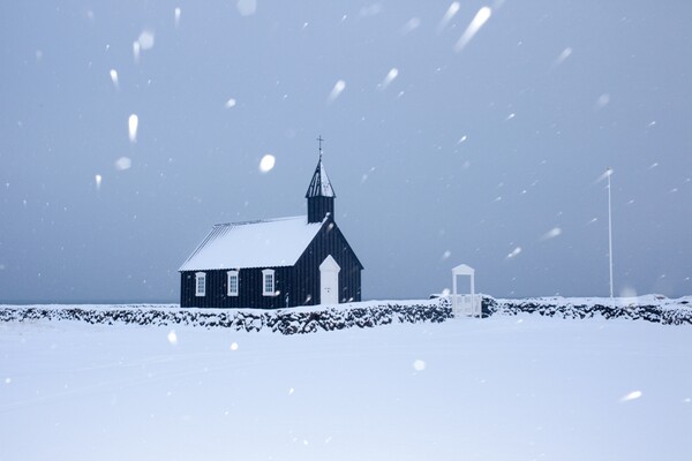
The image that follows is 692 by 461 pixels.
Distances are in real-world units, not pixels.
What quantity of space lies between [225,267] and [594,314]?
22868 mm

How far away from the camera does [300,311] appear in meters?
29.9

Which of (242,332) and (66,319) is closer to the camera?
(242,332)

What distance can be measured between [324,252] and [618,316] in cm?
1770

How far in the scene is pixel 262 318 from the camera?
102ft

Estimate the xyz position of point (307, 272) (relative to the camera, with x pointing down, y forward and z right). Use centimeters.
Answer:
(241, 3900, -221)

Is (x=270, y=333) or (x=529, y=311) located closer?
(x=270, y=333)

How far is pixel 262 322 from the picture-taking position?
31016mm

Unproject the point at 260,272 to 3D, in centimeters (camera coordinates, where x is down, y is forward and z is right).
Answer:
(246, 3975, -501)

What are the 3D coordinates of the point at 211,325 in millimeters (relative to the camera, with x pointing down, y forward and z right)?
(4658, 33344, -6578)

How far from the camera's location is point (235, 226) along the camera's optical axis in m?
46.6

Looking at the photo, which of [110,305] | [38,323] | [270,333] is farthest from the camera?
[110,305]

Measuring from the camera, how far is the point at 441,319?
41.0 metres

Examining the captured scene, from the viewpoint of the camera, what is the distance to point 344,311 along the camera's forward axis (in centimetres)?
3244

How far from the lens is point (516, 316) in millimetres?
45938

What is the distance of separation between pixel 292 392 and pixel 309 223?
28624 mm

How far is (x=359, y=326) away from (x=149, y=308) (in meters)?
13.8

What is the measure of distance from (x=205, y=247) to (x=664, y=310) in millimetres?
28267

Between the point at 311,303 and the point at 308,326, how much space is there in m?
8.82

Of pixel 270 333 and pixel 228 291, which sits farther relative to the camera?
pixel 228 291

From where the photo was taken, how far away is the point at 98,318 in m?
42.7

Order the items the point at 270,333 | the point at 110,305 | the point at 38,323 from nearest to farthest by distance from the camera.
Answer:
the point at 270,333 → the point at 38,323 → the point at 110,305

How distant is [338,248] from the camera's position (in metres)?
40.9
